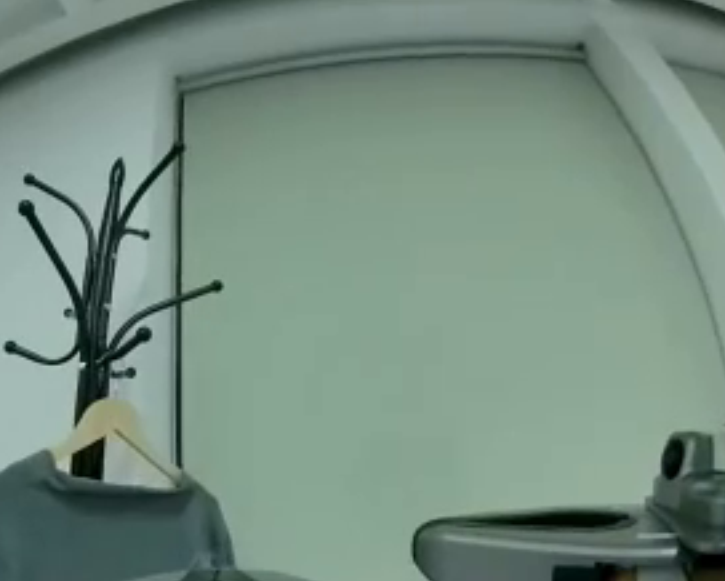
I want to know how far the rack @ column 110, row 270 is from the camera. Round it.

56 centimetres

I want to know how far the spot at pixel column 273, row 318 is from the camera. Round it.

105 centimetres

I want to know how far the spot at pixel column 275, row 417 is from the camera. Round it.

94 centimetres

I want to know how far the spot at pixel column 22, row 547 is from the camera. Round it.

24 centimetres

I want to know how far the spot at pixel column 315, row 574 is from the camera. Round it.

79 centimetres

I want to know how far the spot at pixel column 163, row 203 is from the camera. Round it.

106 centimetres

